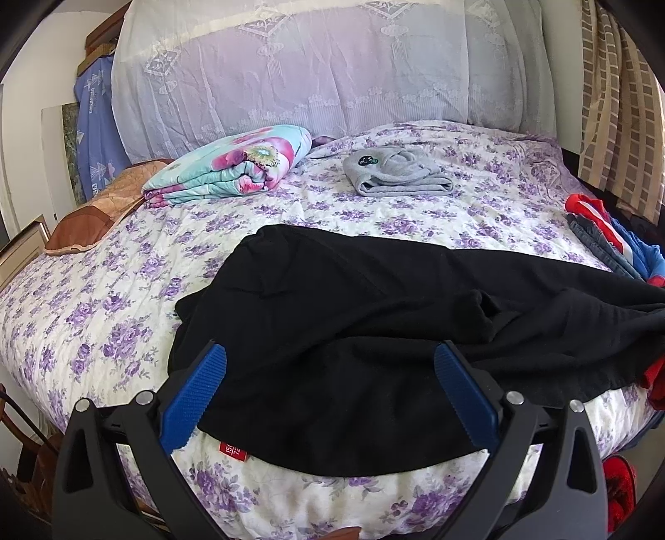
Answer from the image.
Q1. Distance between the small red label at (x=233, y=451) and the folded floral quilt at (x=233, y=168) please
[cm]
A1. They're about 58 centimetres apart.

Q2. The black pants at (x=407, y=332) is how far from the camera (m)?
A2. 0.19 metres or so.

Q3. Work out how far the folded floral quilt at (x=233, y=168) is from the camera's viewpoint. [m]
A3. The camera is 0.55 metres from the folded floral quilt at (x=233, y=168).

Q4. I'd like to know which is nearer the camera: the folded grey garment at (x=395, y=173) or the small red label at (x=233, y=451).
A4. The closer one is the small red label.

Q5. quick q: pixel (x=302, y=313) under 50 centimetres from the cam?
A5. yep

